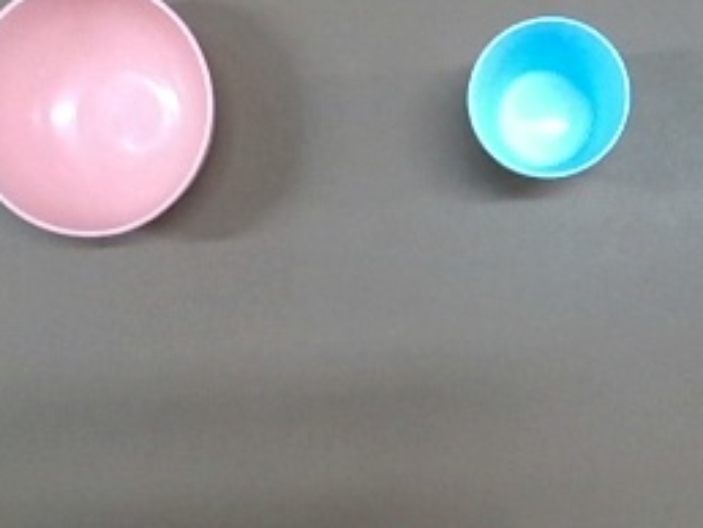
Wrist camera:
Camera distance of pixel (x=322, y=523)? Answer: approx. 0.597m
Camera distance of pixel (x=183, y=77)? Answer: approx. 0.582m
Camera distance of pixel (x=94, y=357)? Answer: approx. 0.617m
Camera distance of pixel (x=205, y=444)? Answer: approx. 0.607m
Camera distance of pixel (x=500, y=352)? Answer: approx. 0.577m
Camera distance of pixel (x=559, y=336)? Answer: approx. 0.572m
i need the depth for pixel (x=688, y=202) Answer: approx. 0.558m
How far is pixel (x=688, y=202) from pixel (x=205, y=444)? Answer: approx. 0.301m
